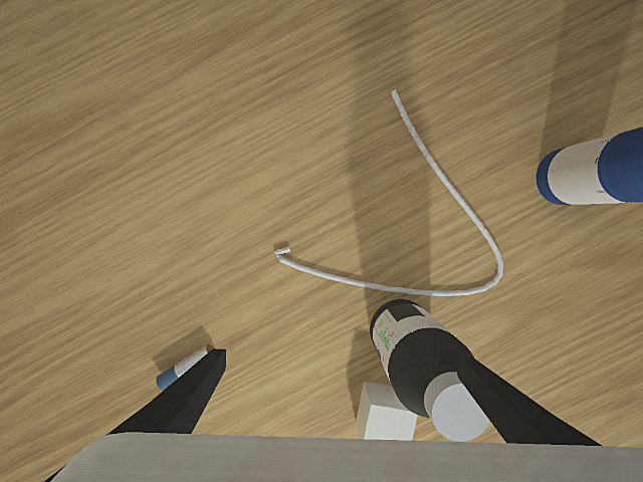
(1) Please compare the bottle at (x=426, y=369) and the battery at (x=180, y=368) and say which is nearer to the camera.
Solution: The bottle
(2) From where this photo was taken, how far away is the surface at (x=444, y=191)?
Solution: 29.6cm
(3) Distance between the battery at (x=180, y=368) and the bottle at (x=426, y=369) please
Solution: 19.9cm
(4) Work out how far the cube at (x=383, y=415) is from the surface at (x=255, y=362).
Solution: 11.3cm
